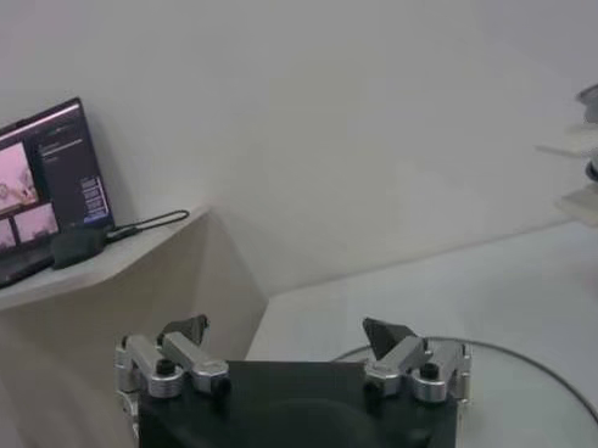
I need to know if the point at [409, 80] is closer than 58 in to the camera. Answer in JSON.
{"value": true}
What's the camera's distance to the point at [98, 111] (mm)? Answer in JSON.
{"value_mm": 726}
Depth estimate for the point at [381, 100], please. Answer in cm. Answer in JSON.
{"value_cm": 66}
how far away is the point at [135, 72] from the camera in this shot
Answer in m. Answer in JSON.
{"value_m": 0.70}
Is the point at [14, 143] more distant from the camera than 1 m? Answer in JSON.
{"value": false}
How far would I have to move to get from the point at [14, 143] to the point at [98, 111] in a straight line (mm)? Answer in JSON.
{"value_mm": 185}
